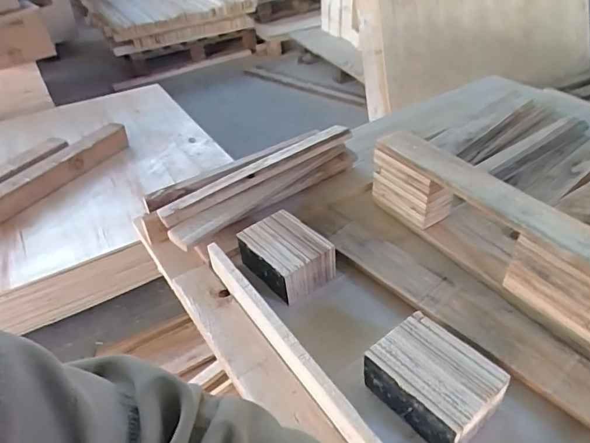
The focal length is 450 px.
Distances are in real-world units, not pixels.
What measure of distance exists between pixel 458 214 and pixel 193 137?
125.7 centimetres

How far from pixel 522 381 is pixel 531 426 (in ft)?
0.15

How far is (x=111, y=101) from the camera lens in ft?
6.68

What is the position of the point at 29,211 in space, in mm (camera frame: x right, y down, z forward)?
(-814, -31, 1388)

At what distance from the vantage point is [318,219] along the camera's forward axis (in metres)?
0.72

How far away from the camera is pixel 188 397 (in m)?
0.25

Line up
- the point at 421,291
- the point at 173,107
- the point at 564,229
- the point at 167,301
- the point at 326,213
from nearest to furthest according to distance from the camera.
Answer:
the point at 564,229 → the point at 421,291 → the point at 326,213 → the point at 167,301 → the point at 173,107

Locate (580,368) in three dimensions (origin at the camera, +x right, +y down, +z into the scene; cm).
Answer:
(30.7, 15.8, 48.7)

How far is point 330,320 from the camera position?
603 mm

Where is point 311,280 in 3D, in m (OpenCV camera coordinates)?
(0.022, 0.082, 0.627)

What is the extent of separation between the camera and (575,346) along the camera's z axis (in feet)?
1.75

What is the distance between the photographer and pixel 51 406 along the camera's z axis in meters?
0.21

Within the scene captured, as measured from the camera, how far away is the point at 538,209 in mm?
569

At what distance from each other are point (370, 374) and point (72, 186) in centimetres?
129.5

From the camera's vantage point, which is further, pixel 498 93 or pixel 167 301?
pixel 167 301

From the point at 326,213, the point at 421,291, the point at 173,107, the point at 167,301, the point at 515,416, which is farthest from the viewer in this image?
the point at 173,107

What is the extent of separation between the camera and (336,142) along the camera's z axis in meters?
0.81

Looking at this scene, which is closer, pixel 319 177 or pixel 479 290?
pixel 479 290

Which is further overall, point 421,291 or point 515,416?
point 421,291

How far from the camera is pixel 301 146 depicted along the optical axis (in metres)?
0.78

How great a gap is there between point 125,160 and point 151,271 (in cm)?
47.2

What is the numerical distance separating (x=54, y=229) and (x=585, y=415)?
131.4 cm

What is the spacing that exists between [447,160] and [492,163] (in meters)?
0.21
